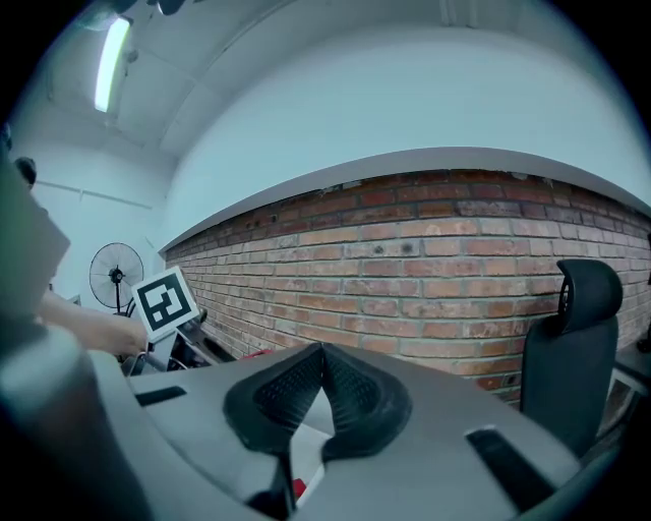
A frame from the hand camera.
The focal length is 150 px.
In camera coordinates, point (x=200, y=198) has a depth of 76.0 cm.
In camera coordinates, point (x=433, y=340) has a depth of 35.2 cm.
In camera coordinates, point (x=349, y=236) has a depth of 49.0 cm.
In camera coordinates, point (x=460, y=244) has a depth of 34.4 cm.
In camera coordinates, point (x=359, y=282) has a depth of 46.4 cm.
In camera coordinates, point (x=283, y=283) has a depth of 59.3 cm.
